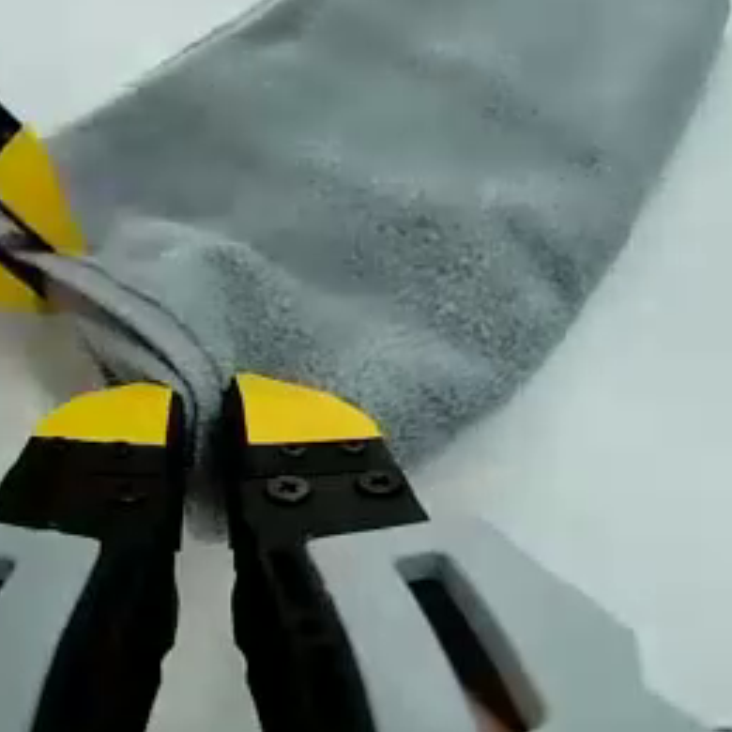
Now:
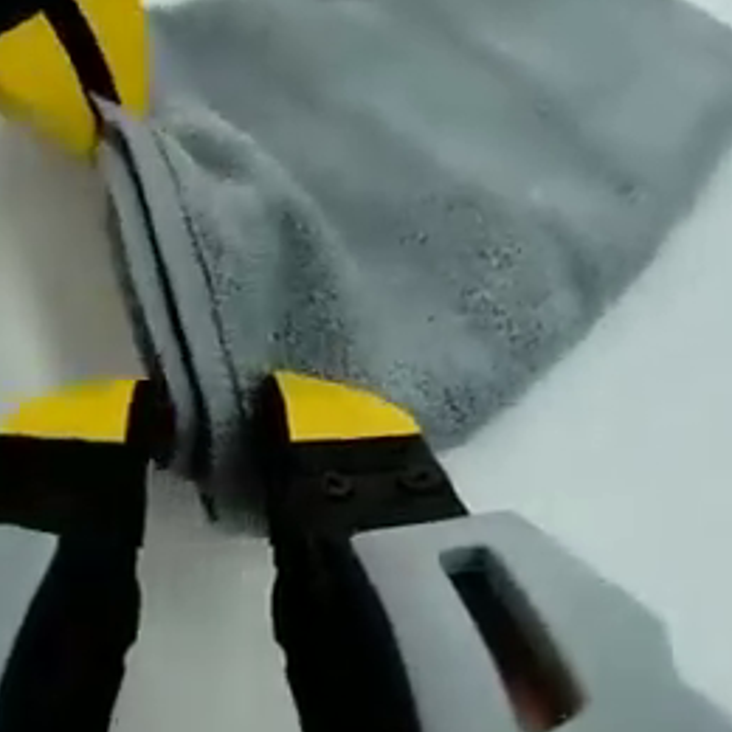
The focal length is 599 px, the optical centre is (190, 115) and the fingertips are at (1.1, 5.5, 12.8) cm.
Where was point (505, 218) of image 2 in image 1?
[461, 228]
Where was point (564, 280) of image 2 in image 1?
[534, 272]
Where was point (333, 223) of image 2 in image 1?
[291, 280]
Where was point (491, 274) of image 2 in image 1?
[452, 287]
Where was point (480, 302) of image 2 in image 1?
[445, 316]
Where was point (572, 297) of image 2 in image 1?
[547, 287]
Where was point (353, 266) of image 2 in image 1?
[316, 316]
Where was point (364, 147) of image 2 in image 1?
[309, 197]
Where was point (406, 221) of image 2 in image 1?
[360, 257]
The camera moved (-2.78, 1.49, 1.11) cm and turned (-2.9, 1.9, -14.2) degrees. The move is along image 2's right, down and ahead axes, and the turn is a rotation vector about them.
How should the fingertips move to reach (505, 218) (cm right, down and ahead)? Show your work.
Match in image 1: (461, 228)
Lens distortion: too large to triangulate
Depth ≈ 16.6 cm
Right of the camera ≈ 9.8 cm
Down from the camera ≈ 3.2 cm
Offset = (right, down, depth) - fingertips = (9.8, 3.2, 16.6) - (1.1, 5.5, 12.8) = (8.7, -2.3, 3.8) cm
Is that point where the fingertips would close? no
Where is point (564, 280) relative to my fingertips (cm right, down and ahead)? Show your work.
Match in image 1: (534, 272)
Lens distortion: too large to triangulate
Depth ≈ 15.4 cm
Right of the camera ≈ 11.6 cm
Down from the camera ≈ 5.1 cm
Offset = (right, down, depth) - fingertips = (11.6, 5.1, 15.4) - (1.1, 5.5, 12.8) = (10.5, -0.4, 2.6) cm
Is that point where the fingertips would close? no
